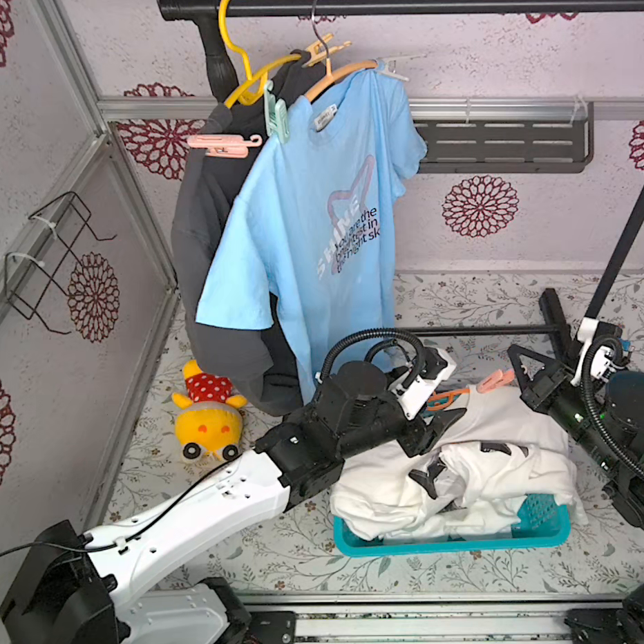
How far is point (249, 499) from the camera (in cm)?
50.4
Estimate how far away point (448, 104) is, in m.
0.933
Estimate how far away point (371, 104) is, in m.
0.725
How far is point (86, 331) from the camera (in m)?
0.951
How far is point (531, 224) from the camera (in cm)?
117.9
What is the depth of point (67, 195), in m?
0.843
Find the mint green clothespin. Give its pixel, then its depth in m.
(276, 108), 0.498 m
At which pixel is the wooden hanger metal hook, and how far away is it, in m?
(332, 77), 0.587 m
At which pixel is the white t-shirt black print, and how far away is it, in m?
(504, 448), 0.797 m
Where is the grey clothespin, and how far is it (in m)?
(391, 68), 0.688 m
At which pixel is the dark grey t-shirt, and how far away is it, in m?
(256, 373), 0.733 m
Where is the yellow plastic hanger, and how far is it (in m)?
(255, 86), 0.621 m
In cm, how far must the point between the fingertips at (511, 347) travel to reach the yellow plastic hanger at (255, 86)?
47.8
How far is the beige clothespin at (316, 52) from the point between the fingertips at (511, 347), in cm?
48.5
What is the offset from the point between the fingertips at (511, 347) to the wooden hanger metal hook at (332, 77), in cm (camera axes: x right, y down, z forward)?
-23.9, -31.5, -14.8
